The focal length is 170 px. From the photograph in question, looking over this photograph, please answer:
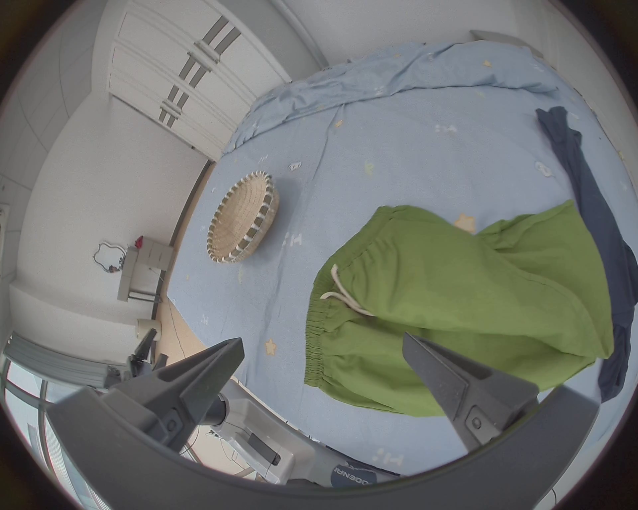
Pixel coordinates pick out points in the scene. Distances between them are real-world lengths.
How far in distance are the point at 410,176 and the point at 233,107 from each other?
157.8 centimetres

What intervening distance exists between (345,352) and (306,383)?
0.10 m

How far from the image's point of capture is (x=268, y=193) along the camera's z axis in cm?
35.9

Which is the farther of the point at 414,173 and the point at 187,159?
the point at 187,159

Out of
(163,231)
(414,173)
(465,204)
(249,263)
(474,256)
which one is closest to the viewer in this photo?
(474,256)

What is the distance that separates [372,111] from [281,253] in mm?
476

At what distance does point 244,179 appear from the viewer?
0.48m

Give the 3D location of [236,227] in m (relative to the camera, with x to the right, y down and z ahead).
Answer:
(-0.265, -0.090, 0.524)

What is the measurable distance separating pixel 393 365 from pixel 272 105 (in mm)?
993

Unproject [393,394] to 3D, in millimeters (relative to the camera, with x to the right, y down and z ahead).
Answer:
(96, 177, 172)

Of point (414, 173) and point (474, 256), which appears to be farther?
point (414, 173)

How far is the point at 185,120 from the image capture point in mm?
1166

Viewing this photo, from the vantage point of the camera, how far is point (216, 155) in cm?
175.0

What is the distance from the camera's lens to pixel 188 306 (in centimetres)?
58.8

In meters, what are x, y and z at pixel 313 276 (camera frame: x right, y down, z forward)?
(-0.009, 0.040, 0.333)

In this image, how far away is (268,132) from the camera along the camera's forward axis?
2.243ft

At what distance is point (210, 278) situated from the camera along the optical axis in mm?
543

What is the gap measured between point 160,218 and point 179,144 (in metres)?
1.36

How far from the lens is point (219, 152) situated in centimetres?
167.9

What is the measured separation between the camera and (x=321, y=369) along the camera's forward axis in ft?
0.82

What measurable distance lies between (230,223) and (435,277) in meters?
0.57

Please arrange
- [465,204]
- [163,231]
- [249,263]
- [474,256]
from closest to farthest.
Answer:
[474,256] → [465,204] → [249,263] → [163,231]

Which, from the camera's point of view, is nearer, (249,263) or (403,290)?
(403,290)
